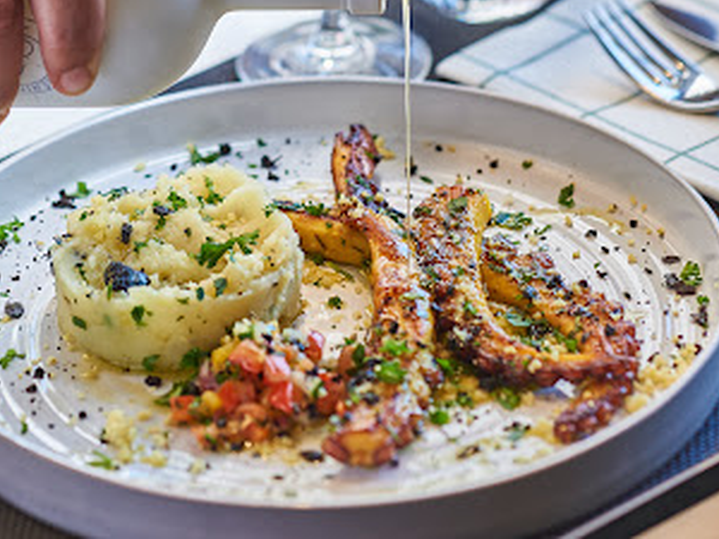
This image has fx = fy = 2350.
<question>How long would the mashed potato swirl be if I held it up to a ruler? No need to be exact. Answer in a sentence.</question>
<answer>Tip to tip, the mashed potato swirl measures about 8 centimeters.</answer>
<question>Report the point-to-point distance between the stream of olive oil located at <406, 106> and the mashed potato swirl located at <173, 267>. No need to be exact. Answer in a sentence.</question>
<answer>A string stretched from the stream of olive oil located at <406, 106> to the mashed potato swirl located at <173, 267> would measure 13 centimeters.</answer>
